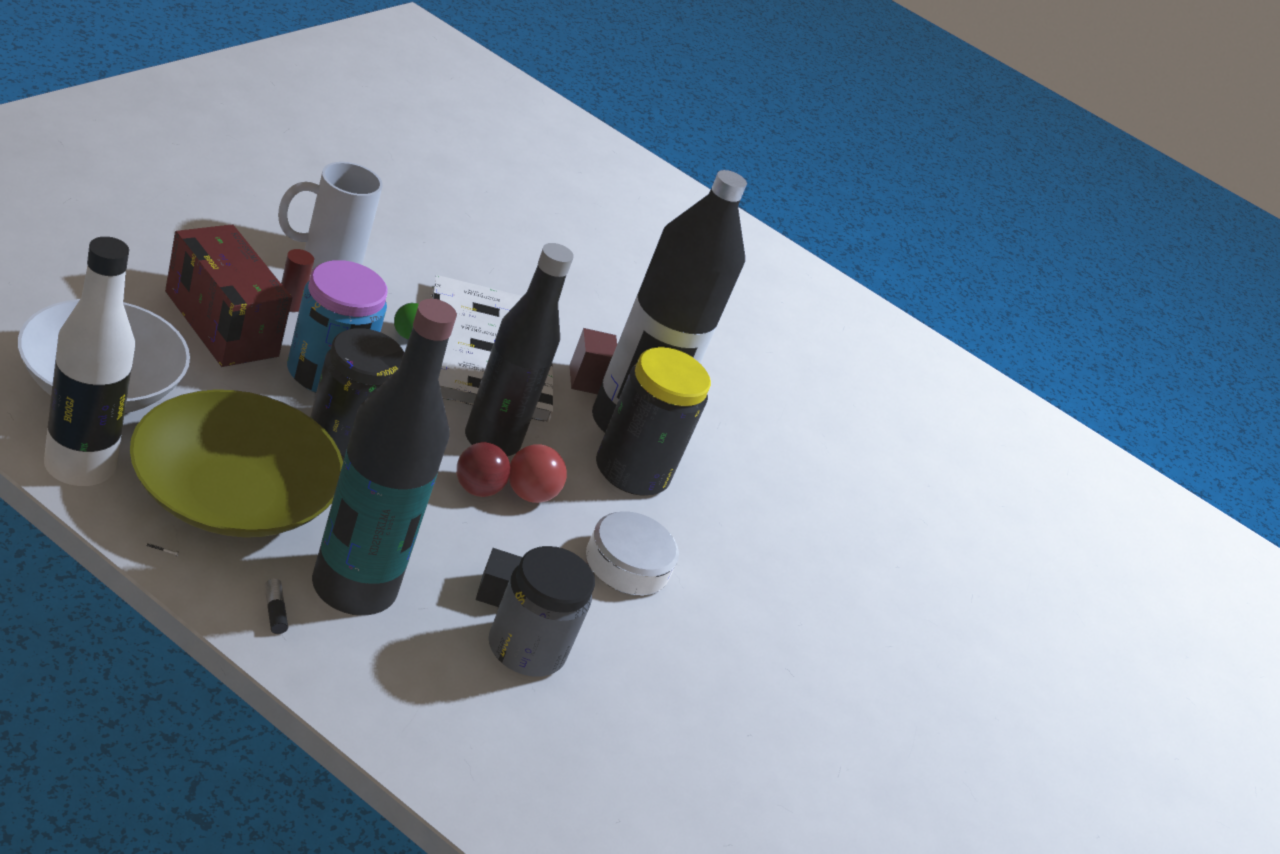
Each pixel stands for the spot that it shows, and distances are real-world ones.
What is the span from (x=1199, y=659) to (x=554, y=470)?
2.450 ft

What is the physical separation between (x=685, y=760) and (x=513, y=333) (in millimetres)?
430

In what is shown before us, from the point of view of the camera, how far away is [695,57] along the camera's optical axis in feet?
15.348

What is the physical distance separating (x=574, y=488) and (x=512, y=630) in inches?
10.57

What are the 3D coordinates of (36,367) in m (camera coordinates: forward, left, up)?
(1.353, 0.547, 0.054)

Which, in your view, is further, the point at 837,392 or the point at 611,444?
the point at 837,392

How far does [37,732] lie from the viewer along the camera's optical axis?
6.890 ft

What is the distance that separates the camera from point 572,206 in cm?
193.2

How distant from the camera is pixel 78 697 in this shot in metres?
2.166

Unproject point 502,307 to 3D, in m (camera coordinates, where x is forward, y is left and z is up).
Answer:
(1.676, 0.154, 0.134)

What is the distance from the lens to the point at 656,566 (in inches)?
55.04

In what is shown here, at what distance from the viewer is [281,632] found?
1.234m

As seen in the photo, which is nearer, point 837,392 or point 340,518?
point 340,518

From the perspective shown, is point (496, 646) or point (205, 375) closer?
point (496, 646)

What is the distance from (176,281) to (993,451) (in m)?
0.963

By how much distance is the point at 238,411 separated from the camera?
1388 millimetres

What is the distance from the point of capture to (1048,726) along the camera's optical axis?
1459 millimetres
